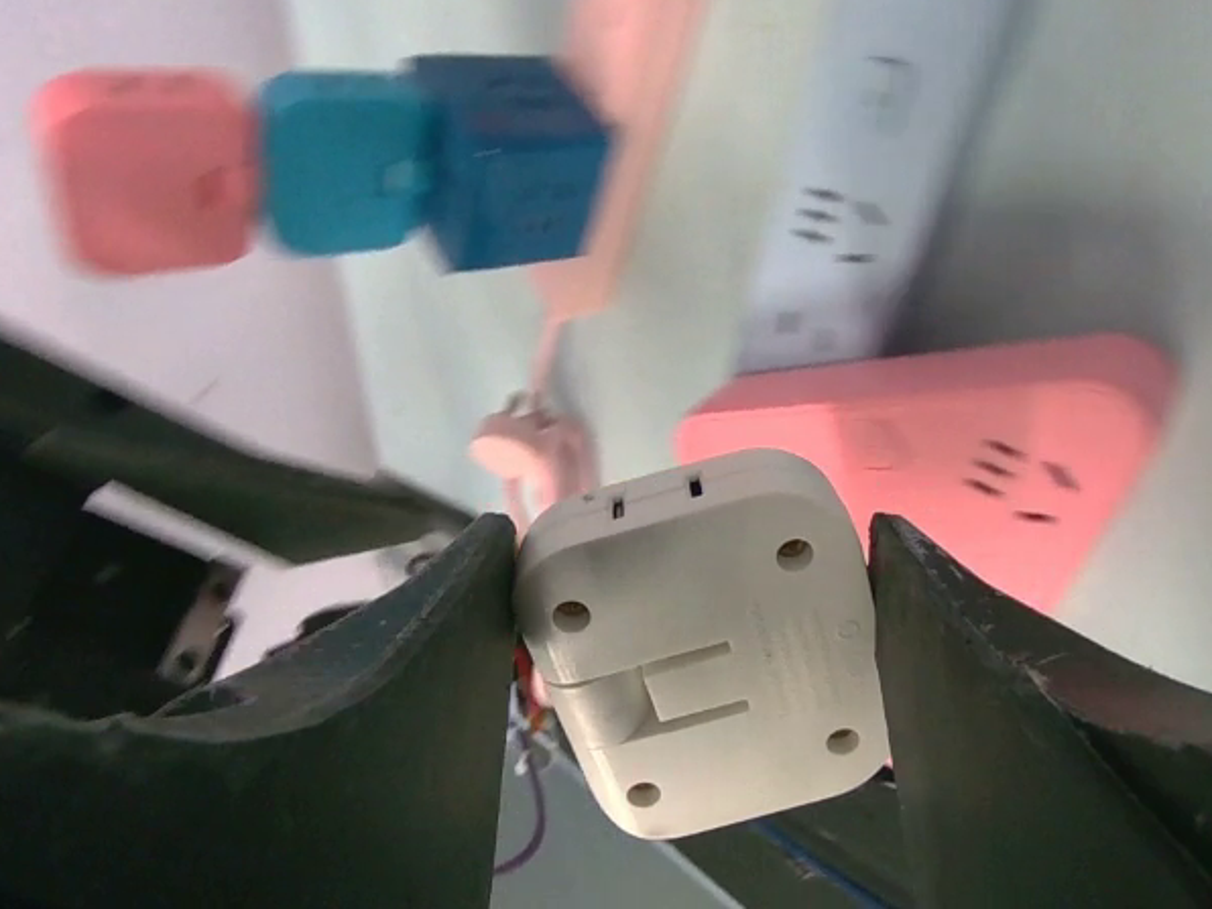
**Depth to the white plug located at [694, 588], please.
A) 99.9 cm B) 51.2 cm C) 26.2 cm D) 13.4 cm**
D

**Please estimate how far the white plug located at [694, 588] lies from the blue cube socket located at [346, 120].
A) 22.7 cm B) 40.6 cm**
A

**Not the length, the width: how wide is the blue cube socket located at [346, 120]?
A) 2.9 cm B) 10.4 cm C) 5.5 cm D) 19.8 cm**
C

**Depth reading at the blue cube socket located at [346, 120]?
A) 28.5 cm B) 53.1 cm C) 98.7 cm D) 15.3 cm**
A

